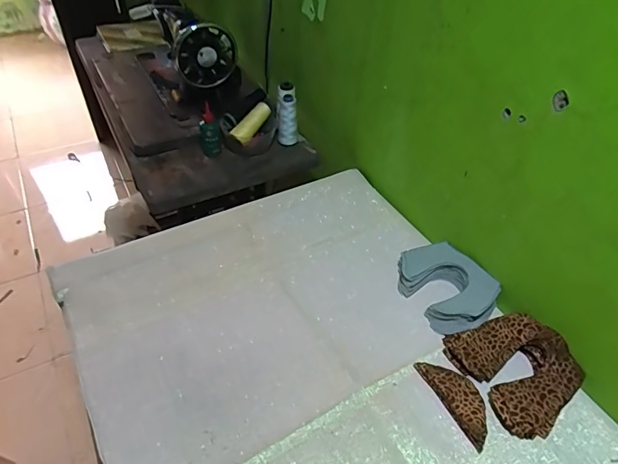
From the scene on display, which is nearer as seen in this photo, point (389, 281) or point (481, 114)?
point (481, 114)

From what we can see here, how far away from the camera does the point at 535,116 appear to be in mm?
548

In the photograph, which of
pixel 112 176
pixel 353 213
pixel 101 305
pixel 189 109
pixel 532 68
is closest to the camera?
pixel 532 68

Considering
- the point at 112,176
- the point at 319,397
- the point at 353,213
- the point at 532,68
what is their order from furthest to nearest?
the point at 112,176
the point at 353,213
the point at 319,397
the point at 532,68

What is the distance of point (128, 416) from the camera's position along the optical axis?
580mm

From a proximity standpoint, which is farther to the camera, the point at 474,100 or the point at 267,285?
the point at 267,285

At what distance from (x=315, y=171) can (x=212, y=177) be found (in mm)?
221

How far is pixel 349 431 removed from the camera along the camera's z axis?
1.897 ft

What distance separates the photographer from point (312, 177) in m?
0.970

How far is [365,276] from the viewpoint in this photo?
76.2cm

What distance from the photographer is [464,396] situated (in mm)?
599

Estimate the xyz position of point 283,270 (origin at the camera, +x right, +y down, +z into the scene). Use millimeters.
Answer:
(-43, 66, 765)

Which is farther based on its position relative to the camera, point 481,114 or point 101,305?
point 101,305

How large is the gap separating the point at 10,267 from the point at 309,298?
1.449m

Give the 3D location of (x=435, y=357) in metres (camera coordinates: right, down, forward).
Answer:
(0.188, 0.185, 0.663)

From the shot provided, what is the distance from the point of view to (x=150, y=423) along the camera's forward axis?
0.576 m

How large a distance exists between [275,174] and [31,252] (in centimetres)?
124.7

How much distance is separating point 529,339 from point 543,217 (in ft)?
0.591

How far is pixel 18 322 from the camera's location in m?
1.513

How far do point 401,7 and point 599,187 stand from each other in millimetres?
394

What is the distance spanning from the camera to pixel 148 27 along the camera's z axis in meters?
1.350

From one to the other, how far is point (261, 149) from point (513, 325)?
24.55 inches

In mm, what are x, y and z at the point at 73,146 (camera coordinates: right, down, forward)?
(-1192, -431, 2268)
